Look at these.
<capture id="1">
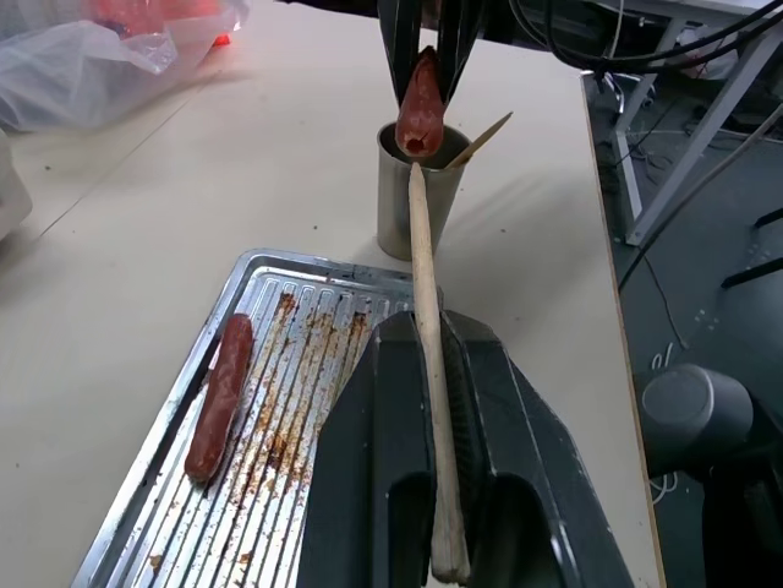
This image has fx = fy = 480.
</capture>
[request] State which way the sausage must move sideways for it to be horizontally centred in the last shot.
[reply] right
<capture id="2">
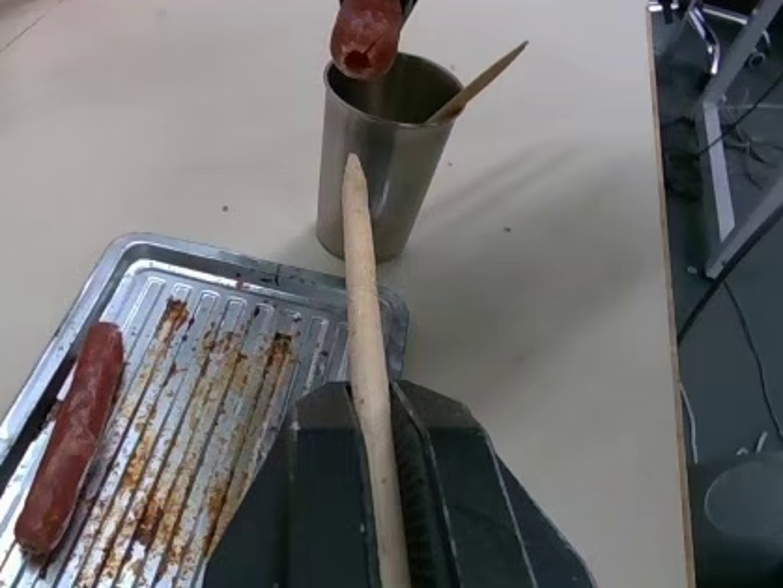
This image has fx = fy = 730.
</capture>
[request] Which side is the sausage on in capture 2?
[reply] left
